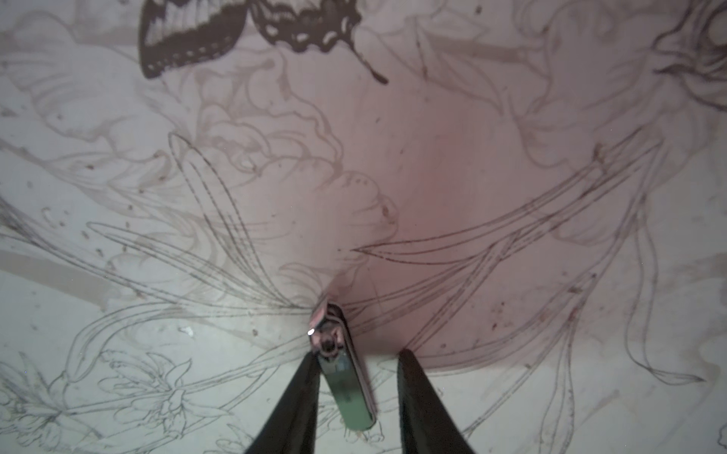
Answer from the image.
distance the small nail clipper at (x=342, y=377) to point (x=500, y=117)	9.3 centimetres
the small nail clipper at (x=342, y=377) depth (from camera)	8.9 centimetres
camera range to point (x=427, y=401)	7.0 centimetres
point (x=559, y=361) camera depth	9.8 centimetres
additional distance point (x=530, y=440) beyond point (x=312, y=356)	2.0 centimetres
